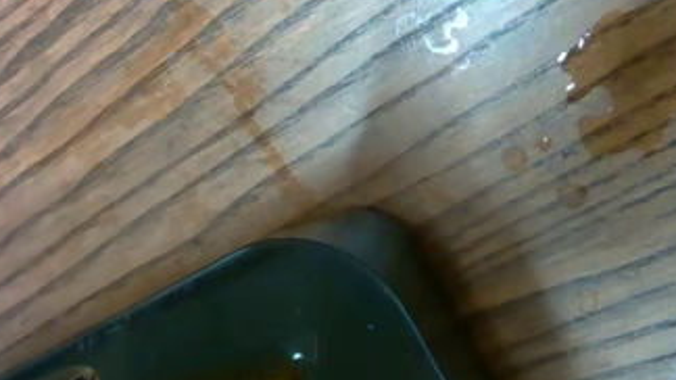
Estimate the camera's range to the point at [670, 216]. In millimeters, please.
150 mm.

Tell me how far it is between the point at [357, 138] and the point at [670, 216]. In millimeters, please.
78 mm.

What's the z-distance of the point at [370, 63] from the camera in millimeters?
164 mm.

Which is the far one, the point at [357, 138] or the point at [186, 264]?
The point at [186, 264].

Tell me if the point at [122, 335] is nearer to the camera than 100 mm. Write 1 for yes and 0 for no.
0

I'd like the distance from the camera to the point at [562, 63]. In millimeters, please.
149 mm.

